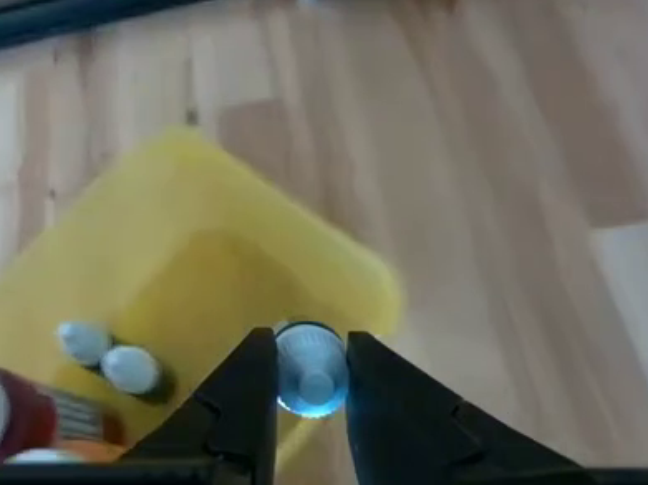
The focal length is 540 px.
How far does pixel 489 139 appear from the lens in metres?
0.28

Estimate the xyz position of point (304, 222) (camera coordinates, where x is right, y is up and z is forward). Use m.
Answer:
(-0.010, 0.010, 0.269)

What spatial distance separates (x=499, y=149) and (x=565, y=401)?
0.409 feet

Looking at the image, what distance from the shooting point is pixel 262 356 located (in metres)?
0.09

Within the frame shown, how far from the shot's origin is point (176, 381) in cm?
23.8

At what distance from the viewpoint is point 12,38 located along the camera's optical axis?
1.122 ft

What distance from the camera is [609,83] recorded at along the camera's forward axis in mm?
292

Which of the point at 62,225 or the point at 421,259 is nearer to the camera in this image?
the point at 421,259

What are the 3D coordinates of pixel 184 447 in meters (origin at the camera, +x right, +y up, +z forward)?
(-0.016, -0.023, 0.058)

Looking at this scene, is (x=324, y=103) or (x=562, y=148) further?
(x=324, y=103)

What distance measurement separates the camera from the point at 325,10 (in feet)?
1.09

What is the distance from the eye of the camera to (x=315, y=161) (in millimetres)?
285

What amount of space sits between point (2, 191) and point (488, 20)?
0.29 meters

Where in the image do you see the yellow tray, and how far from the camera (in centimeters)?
(219, 278), 25.9 centimeters

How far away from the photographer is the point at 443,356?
236 millimetres

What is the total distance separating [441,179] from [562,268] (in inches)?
2.73

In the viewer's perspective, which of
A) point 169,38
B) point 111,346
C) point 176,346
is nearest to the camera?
point 111,346
